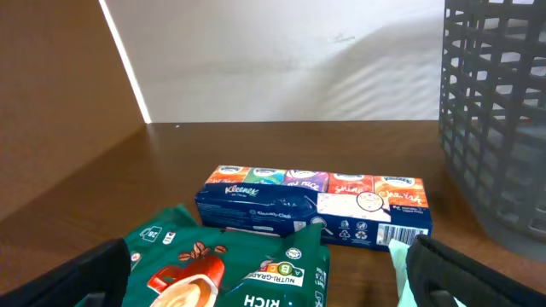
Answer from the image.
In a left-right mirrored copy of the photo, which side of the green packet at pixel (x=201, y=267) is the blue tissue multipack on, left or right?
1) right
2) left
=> 2)
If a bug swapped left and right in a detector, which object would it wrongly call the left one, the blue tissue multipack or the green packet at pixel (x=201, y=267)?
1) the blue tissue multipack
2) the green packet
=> 1)
